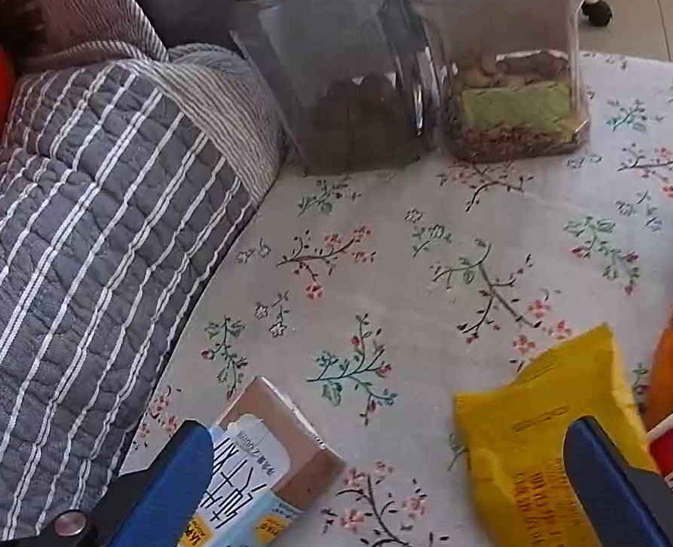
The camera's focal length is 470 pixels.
[request] Please determine how far apart the milk carton at (240, 496) and the tabletop at (399, 269) are.
[reply] About 14.1 centimeters.
[request] Is the milk carton at (240, 496) at less than 10 centimeters from the camera? (Y/N)
[reply] N
[request] Based on this photo, what's the distance between the surface at (414, 156) and the surface at (624, 270)?
[reply] About 14.9 centimeters.
[request] From this vantage point, how far off is the surface at (138, 167)?
[reply] Depth: 24.1 centimeters.
[request] If I'm looking through this camera, how far away is the tabletop at (399, 269)?
[reply] It's 24.9 centimeters away.
[request] How far off is the surface at (572, 418) from whoever took this picture?
[reply] About 15.1 centimeters from the camera.
[request] Let me know whether the surface at (155, 152) is farther from the camera than 10 centimeters. (Y/N)
[reply] Y
